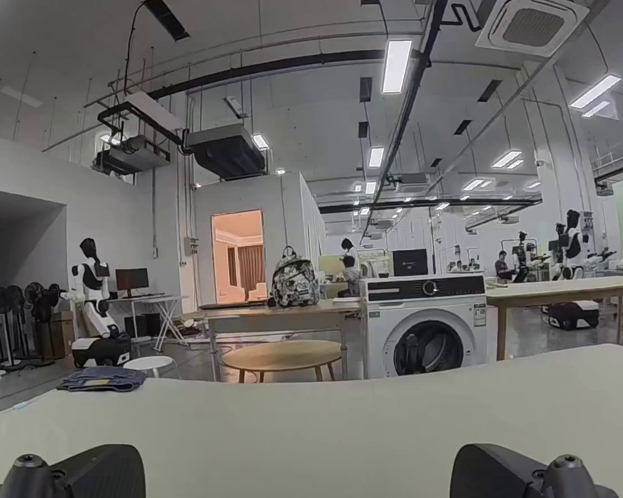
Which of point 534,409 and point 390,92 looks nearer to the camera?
point 534,409

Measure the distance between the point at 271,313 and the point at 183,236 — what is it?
5.281m

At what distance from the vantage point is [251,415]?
67.7cm

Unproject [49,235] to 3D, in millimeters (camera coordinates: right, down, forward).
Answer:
(-4171, -375, 4050)

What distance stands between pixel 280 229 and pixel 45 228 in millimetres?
4456

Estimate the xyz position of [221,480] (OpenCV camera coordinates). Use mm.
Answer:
(-142, 364, 406)

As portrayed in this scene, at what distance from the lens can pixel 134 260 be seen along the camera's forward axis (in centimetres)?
562.9

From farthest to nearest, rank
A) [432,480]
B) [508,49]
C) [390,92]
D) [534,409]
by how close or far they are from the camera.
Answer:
[390,92] > [508,49] > [534,409] > [432,480]

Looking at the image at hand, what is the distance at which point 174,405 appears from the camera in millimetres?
722

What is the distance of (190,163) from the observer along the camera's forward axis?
666.9cm

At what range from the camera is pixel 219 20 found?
4431mm

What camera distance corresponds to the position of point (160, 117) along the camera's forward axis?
4.185 meters

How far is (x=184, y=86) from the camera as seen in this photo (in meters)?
3.970

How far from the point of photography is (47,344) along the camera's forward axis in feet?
11.044

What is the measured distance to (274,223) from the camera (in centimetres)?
663.6

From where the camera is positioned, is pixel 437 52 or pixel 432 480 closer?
pixel 432 480

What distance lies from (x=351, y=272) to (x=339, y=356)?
434.2 centimetres

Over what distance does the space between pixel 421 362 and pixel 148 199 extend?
626.5cm

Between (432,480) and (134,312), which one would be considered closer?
(432,480)

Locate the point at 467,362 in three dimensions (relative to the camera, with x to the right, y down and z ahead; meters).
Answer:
(0.765, 0.527, 1.378)

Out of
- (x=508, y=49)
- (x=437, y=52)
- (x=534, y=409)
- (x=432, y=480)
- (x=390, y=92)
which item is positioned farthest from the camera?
(x=437, y=52)

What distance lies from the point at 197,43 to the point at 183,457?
628.1cm

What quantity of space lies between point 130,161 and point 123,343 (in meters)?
3.808
